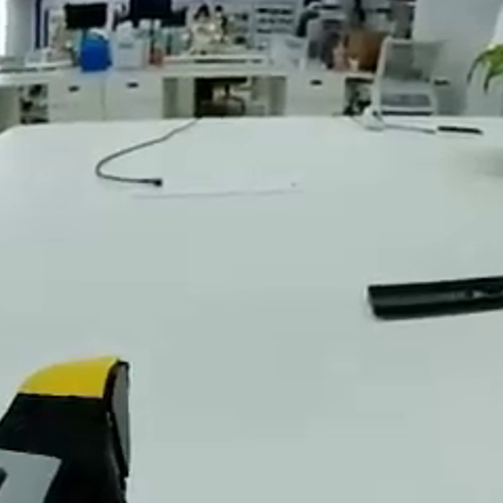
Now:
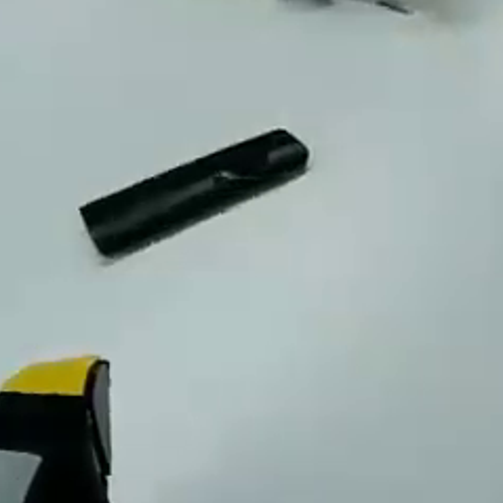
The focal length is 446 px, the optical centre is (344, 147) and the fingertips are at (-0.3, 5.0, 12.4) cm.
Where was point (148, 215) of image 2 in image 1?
[417, 302]
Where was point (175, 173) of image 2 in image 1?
[440, 284]
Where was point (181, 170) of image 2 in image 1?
[445, 283]
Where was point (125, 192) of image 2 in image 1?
[403, 285]
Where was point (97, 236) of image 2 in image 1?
[377, 305]
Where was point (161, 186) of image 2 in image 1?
[428, 288]
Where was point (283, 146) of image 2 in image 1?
out of view
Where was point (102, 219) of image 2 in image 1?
[382, 295]
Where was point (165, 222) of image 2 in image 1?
[427, 308]
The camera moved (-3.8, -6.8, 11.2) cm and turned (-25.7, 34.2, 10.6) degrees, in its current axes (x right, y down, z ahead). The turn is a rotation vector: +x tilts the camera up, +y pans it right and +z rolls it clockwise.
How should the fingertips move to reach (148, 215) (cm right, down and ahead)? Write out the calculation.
Same point in image 1: (417, 302)
Lens distortion: large, but it has little effect on this depth
With the camera's turn undone = (417, 302) rotated by (25.7, -34.2, -10.6) degrees = (147, 105)
Parallax in y = 105 - 215 = -110 px
Pixels from centre = 105 - 147 = -42 px
Depth = (focal length * move down - pixels from centre * move ahead) / parallax = (446 * (-6.8) - (-42) * 11.2) / (-110) = (-3032.8 - (-470.4)) / (-110) = -2562.4 / (-110) = 23.3 cm
Right of the camera ~ -11.1 cm
Down from the camera ~ 3.9 cm
Offset = (right, down, depth) - fingertips = (-11.1, 3.9, 23.3) - (-0.3, 5.0, 12.4) = (-10.8, -1.1, 10.9) cm
Between the fingers? no
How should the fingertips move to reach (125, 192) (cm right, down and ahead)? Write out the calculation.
Same point in image 1: (403, 285)
Lens distortion: large, but it has little effect on this depth
With the camera's turn undone = (403, 285) rotated by (25.7, -34.2, -10.6) degrees = (127, 92)
Parallax in y = 92 - 192 = -100 px
Pixels from centre = 92 - 147 = -55 px
Depth = (focal length * move down - pixels from centre * move ahead) / parallax = (446 * (-6.8) - (-55) * 11.2) / (-100) = (-3032.8 - (-616)) / (-100) = -2416.8 / (-100) = 24.2 cm
Right of the camera ~ -13.2 cm
Down from the camera ~ 2.7 cm
Offset = (right, down, depth) - fingertips = (-13.2, 2.7, 24.2) - (-0.3, 5.0, 12.4) = (-12.9, -2.3, 11.8) cm
Between the fingers? no
